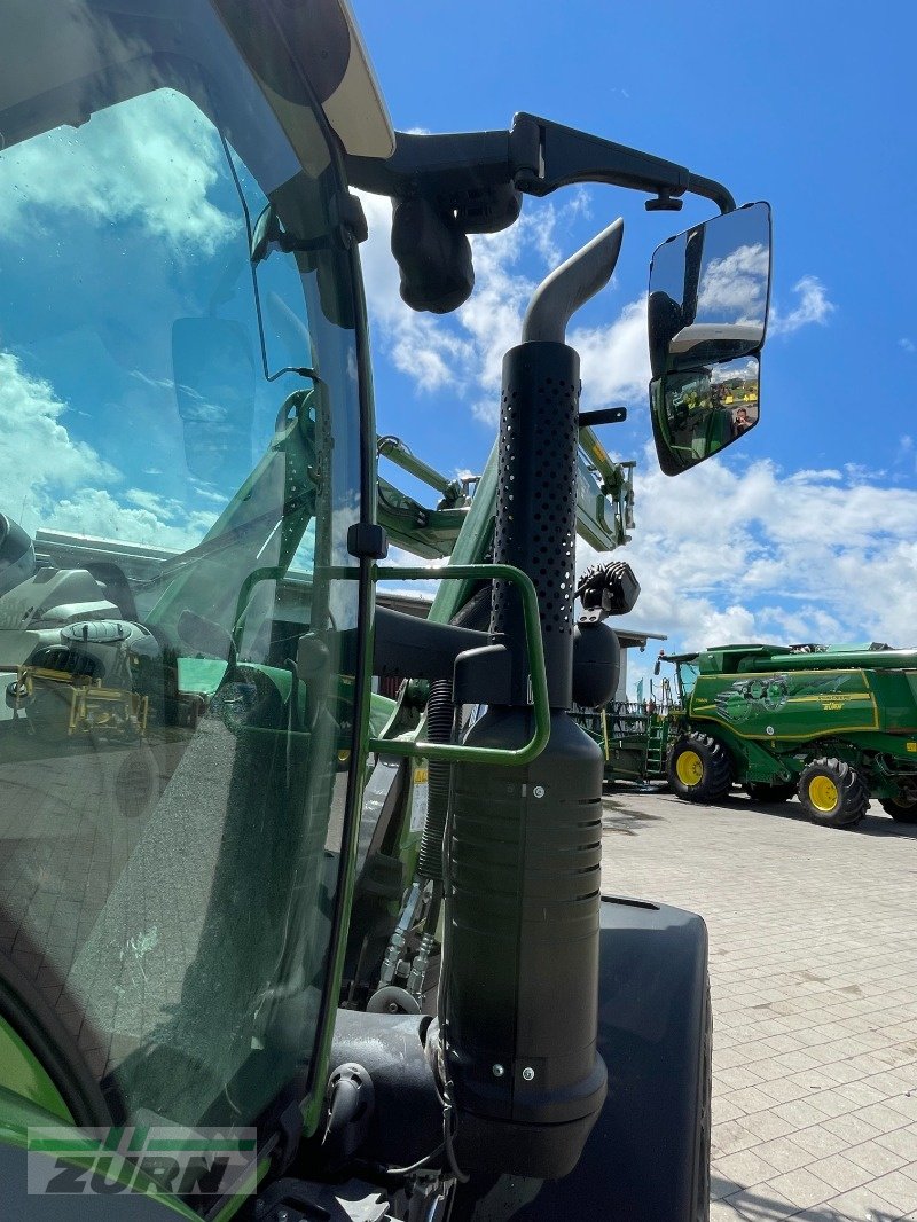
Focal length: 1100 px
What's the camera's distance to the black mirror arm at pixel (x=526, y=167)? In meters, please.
1.770 m

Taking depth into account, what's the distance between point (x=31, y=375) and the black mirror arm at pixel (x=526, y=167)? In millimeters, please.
936 mm

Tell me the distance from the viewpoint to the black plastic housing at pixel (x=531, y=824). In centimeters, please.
161.5 cm

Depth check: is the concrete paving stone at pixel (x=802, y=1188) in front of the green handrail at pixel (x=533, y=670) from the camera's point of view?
no

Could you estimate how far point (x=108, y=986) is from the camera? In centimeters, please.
125.4 cm

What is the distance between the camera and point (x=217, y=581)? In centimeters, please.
140.8 cm

